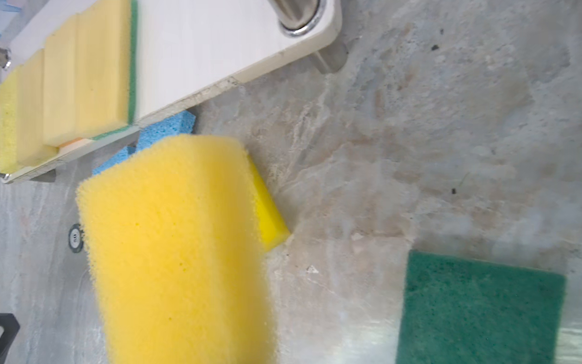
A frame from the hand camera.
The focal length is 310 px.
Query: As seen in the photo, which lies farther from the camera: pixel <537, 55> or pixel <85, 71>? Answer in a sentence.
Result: Comparing pixel <537, 55> with pixel <85, 71>, the object at greater depth is pixel <85, 71>.
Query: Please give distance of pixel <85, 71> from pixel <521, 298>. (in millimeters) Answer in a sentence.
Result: The straight-line distance between pixel <85, 71> and pixel <521, 298> is 364 mm.
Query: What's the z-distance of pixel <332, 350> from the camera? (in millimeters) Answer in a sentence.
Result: The z-distance from the camera to pixel <332, 350> is 237 mm.
